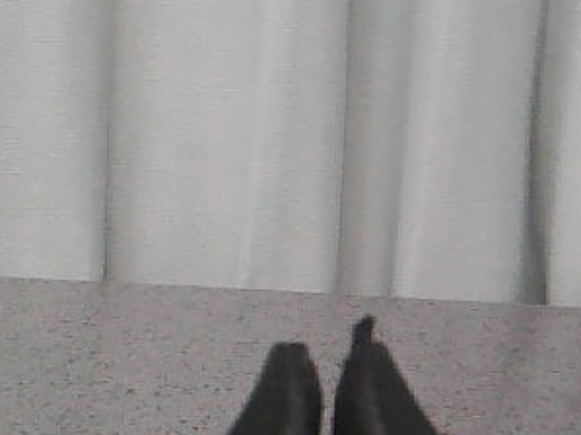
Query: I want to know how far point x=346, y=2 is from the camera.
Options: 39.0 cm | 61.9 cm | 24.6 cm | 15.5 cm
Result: 61.9 cm
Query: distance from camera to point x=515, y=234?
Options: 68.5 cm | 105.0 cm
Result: 68.5 cm
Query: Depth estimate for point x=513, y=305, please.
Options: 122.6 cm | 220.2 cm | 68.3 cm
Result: 68.3 cm
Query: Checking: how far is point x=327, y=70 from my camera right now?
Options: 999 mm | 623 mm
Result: 623 mm
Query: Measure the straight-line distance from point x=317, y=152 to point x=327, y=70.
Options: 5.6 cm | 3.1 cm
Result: 5.6 cm
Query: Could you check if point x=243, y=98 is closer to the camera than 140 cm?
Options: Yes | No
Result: Yes
